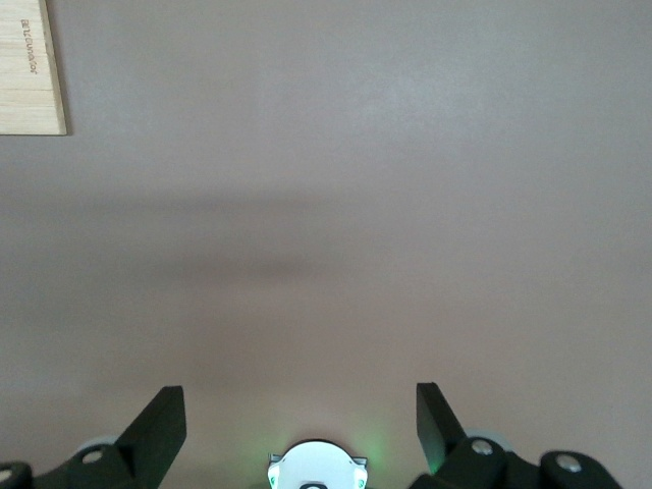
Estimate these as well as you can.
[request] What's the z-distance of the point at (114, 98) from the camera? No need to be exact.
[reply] Approximately 58 cm.
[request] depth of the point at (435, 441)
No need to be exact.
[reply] Approximately 13 cm.
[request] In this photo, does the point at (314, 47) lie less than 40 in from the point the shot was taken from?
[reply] Yep.
